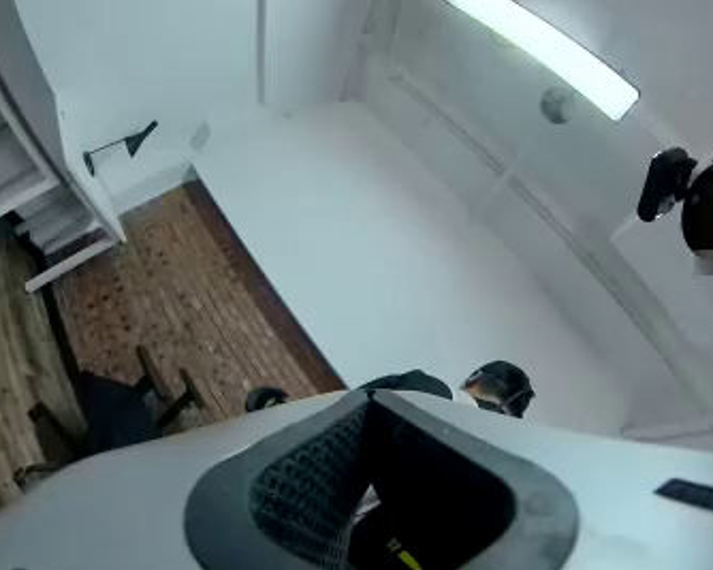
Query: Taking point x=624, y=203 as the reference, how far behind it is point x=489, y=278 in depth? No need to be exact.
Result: 0.6 metres.
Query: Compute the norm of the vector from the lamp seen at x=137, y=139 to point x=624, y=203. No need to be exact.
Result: 2.9 metres.
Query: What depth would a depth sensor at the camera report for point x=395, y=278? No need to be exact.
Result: 2.0 metres.
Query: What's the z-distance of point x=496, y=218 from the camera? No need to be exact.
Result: 2.2 metres.
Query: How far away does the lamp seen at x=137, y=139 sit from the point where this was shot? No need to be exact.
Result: 1.6 metres.
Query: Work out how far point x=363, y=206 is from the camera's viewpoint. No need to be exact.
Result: 2.2 metres.
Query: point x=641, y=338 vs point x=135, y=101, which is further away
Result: Point x=641, y=338.
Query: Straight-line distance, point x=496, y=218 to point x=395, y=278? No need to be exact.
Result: 0.9 metres.
